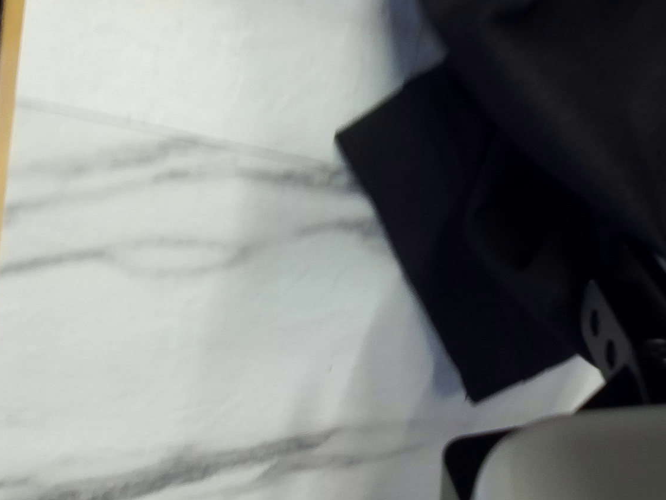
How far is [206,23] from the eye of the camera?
0.193 meters

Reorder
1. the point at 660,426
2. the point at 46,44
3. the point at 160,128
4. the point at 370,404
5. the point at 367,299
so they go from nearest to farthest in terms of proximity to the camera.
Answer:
the point at 660,426
the point at 46,44
the point at 160,128
the point at 367,299
the point at 370,404

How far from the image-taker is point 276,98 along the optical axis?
0.210 m

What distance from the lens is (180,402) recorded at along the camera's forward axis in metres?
0.259

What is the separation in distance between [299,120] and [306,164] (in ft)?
0.054

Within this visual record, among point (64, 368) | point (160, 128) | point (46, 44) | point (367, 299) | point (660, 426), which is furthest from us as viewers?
point (367, 299)

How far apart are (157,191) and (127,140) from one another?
19mm

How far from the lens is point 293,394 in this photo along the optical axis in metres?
0.275

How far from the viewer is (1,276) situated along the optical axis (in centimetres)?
21.1

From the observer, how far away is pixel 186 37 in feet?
0.634

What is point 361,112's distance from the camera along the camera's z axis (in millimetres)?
219

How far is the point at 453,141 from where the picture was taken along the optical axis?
8.88 inches

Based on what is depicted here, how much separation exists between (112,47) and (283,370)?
0.462 ft

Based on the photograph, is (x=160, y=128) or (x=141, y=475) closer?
(x=160, y=128)

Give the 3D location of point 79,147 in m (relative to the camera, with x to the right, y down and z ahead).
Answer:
(-0.076, -0.031, 0.199)

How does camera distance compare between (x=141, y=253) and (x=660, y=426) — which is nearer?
(x=660, y=426)

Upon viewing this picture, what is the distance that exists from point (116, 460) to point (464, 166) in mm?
183

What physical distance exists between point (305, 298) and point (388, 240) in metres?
0.040

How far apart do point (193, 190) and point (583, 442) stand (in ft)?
0.559

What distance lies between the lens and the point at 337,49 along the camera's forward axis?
20.7cm

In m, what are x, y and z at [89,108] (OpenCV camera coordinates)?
(-0.071, -0.042, 0.194)

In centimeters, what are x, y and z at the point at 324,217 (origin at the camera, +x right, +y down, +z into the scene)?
(-0.3, -1.2, 23.7)
